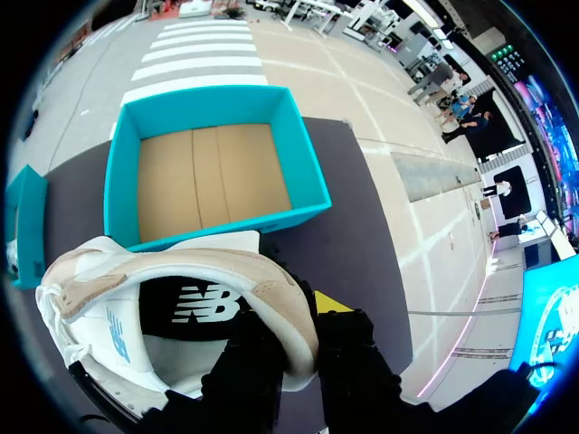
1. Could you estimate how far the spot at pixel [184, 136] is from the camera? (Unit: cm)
Its depth is about 36.4 cm.
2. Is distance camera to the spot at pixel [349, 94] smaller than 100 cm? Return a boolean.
false
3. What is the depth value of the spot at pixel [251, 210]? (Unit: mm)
Somewhere near 402 mm.
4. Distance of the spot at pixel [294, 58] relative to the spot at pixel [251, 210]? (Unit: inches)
It comes to 101.5 in.
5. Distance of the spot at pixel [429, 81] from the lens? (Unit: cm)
It's about 283.7 cm away.
